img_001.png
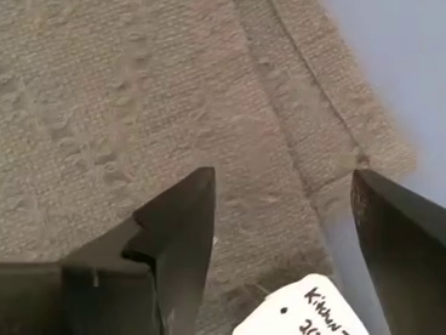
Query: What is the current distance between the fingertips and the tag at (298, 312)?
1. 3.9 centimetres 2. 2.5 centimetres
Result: 1
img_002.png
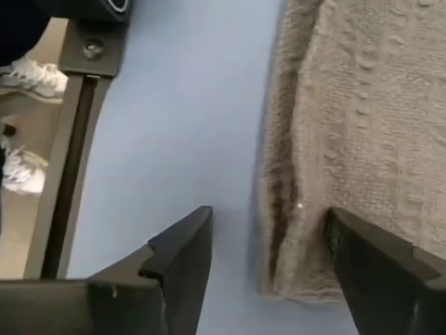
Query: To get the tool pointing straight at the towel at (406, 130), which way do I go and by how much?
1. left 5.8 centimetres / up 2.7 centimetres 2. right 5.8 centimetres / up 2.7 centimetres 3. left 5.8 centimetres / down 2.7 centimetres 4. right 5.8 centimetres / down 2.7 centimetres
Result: 2
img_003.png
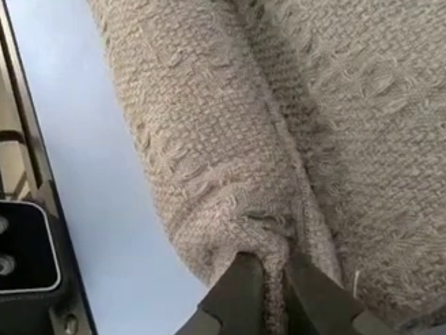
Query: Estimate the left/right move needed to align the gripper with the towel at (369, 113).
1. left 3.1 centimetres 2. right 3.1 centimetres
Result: 2
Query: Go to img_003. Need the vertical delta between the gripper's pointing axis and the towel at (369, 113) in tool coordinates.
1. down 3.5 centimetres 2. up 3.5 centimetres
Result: 2
